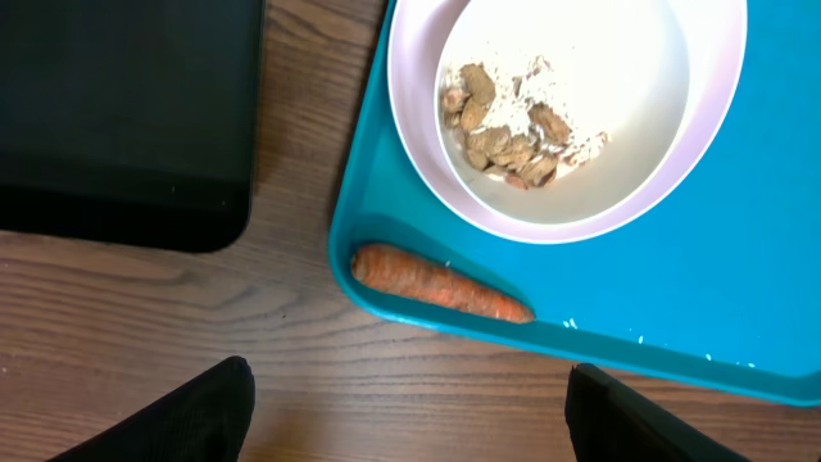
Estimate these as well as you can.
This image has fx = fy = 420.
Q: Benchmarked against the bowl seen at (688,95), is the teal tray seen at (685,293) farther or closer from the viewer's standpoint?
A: farther
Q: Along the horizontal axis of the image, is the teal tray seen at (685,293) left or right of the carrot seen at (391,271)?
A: right
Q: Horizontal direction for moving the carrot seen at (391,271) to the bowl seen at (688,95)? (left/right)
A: right
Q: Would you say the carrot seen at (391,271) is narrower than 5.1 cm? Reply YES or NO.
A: YES
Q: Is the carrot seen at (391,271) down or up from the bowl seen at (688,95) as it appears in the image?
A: down
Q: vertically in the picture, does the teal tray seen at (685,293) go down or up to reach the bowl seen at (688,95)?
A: up
